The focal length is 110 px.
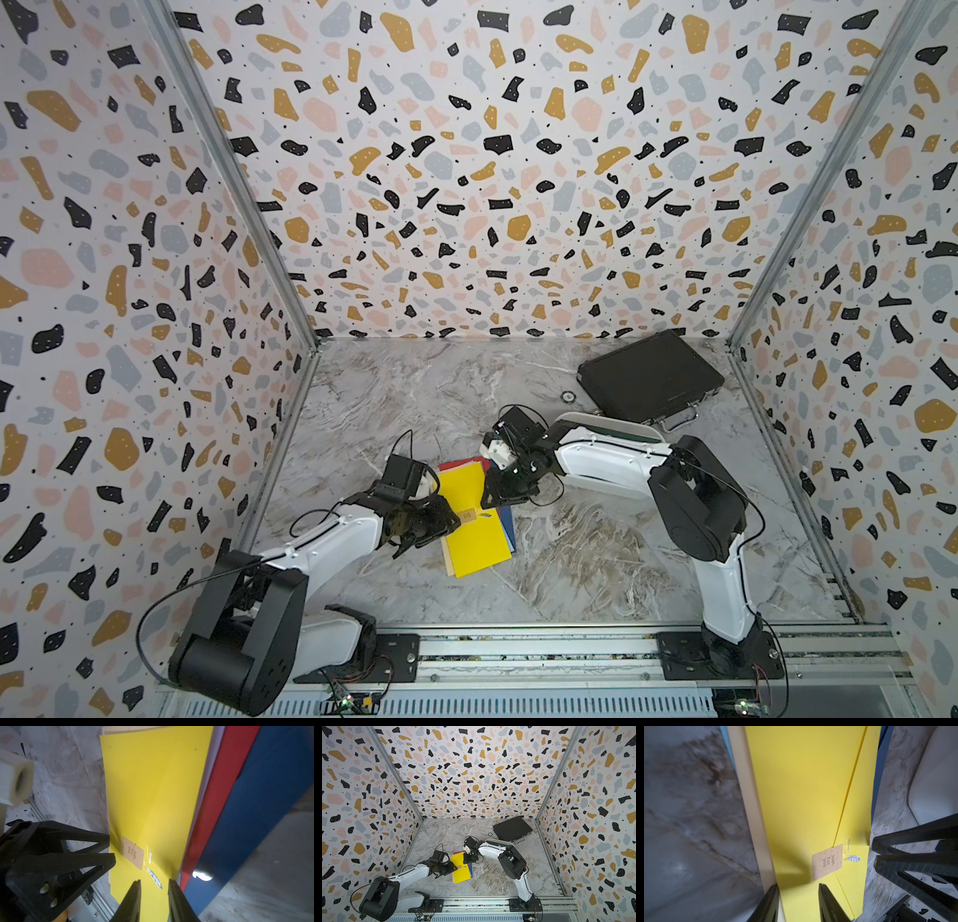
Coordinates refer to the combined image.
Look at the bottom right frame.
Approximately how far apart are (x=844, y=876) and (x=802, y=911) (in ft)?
0.19

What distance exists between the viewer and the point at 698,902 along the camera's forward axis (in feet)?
0.23

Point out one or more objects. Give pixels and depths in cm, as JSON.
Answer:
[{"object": "brown tag", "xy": [827, 861], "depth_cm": 10.5}, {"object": "silver feather", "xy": [852, 858], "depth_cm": 12.7}]

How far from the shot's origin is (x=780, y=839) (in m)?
0.08

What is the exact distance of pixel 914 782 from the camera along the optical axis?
0.627ft

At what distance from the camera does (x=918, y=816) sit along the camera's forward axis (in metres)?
0.22

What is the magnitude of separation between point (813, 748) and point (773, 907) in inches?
4.24

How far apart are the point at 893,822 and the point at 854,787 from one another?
0.500 ft

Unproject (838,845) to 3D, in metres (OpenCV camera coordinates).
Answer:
(0.040, 0.017, 0.109)

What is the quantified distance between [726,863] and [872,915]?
34.2 centimetres

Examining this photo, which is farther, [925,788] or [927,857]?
[925,788]

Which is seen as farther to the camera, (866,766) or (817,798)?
(866,766)

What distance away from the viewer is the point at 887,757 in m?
0.14

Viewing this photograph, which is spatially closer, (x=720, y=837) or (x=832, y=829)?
(x=720, y=837)

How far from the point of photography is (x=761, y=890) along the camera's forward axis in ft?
0.30

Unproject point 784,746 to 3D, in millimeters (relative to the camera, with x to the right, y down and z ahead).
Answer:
(-9, -46, 67)

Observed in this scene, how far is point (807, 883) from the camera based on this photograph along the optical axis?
0.322ft

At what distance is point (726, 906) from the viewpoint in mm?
80
